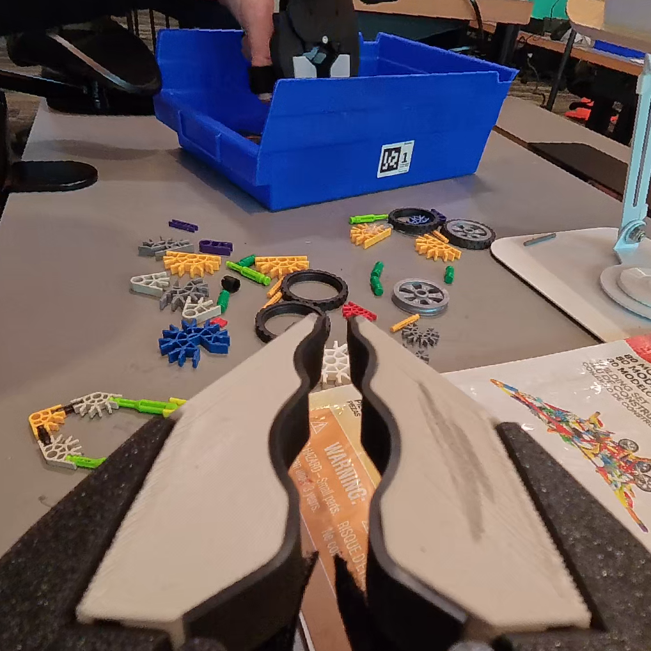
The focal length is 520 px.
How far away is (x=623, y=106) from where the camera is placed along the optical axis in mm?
2342

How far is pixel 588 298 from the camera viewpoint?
370 mm

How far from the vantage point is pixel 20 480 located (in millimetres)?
210

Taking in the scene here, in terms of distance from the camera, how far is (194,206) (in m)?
0.453

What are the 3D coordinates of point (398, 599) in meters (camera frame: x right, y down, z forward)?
(0.010, 0.039, 0.068)

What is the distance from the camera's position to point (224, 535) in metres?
0.071

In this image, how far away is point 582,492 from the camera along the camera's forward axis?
3.06 inches

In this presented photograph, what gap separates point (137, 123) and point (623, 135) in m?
2.482

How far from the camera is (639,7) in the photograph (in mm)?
322

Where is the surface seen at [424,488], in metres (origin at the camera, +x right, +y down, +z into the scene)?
(0.016, 0.026, 0.079)

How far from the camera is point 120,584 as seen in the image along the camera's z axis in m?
0.064

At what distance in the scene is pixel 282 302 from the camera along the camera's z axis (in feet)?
1.068

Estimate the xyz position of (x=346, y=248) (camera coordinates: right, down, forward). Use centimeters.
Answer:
(1.8, -5.7, 41.2)
